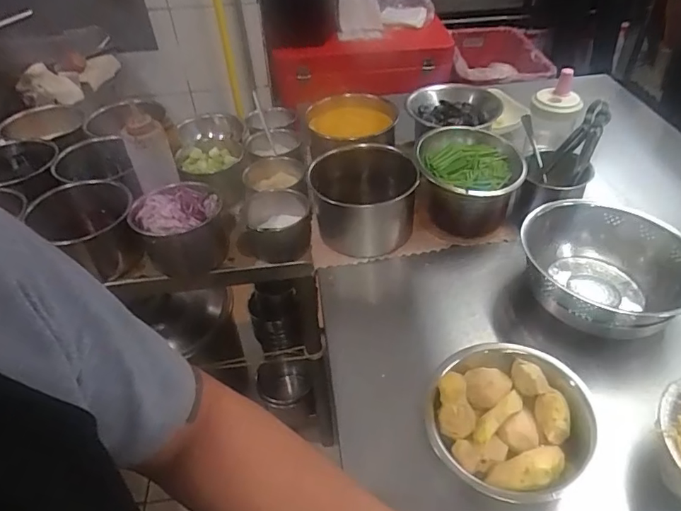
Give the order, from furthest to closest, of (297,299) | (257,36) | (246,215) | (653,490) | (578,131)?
(257,36) → (297,299) → (246,215) → (578,131) → (653,490)

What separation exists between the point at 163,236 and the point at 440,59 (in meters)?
1.328

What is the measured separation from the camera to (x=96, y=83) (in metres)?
1.624

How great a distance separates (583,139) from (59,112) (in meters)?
1.072

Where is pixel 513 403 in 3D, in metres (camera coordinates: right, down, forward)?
(0.187, 0.160, 0.532)

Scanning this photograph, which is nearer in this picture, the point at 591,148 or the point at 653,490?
the point at 653,490

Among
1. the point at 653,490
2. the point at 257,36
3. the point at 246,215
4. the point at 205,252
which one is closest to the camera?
the point at 653,490

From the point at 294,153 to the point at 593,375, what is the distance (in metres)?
0.695

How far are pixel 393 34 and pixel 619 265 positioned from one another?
142.5 centimetres

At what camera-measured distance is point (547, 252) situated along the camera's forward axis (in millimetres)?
746

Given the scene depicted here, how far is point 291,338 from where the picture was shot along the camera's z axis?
1366mm

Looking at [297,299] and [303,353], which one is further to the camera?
[297,299]

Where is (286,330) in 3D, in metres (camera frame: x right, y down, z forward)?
(-0.147, 0.205, 1.372)

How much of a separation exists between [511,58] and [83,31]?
1578 millimetres

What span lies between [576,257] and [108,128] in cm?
92.6

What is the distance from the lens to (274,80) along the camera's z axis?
1.845m

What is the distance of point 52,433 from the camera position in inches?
9.42

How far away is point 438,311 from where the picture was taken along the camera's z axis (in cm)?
73.1

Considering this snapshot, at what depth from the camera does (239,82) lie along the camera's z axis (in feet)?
6.048

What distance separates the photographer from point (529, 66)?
1.848m

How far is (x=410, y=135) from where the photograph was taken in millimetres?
985

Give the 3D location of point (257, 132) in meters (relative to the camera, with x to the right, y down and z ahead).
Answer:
(-0.181, -0.269, 1.106)

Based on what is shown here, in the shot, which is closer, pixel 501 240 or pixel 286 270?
pixel 501 240
